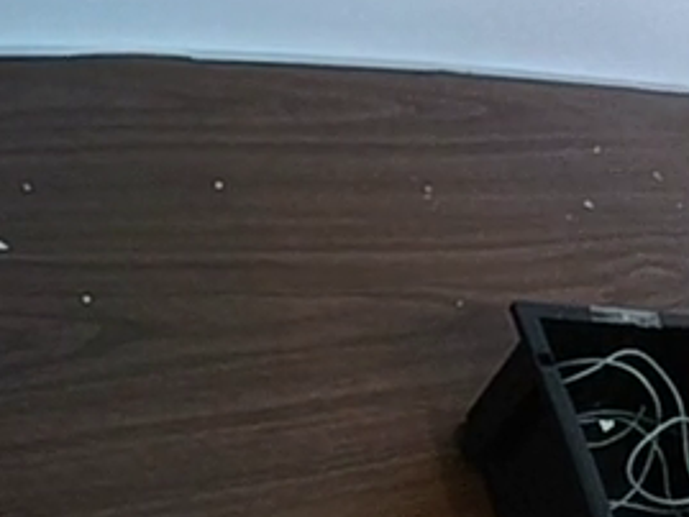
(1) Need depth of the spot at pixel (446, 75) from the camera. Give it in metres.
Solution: 0.69 m.
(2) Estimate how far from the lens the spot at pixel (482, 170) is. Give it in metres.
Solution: 0.60 m.
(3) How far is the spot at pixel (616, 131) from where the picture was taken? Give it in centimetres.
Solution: 72 cm.
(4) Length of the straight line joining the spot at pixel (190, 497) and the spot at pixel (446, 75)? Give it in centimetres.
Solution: 45 cm.
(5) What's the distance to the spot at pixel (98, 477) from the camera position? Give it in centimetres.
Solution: 34 cm.
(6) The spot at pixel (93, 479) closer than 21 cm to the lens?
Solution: No.
